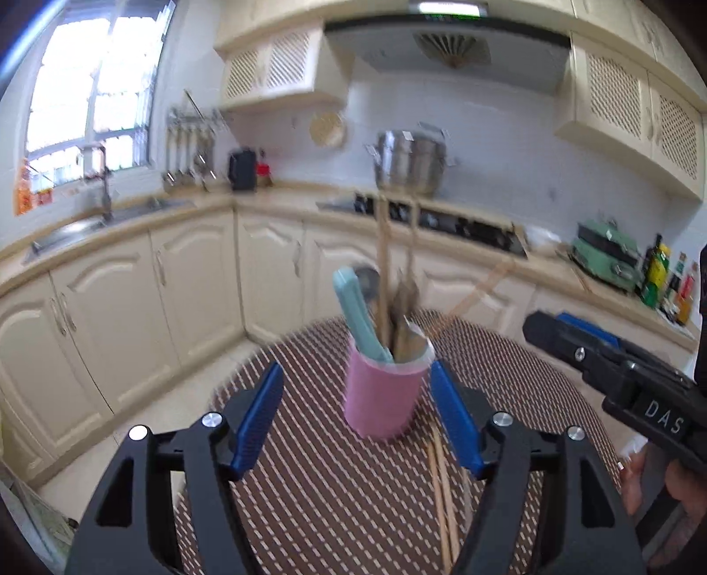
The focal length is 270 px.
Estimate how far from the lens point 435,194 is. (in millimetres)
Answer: about 992 mm
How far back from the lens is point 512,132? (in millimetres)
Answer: about 914 mm
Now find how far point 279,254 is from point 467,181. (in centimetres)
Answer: about 90.9 cm
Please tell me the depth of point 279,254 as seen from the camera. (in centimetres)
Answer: about 106.4 cm
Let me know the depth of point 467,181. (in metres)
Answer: about 1.117 m
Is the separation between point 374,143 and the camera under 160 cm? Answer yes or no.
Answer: yes
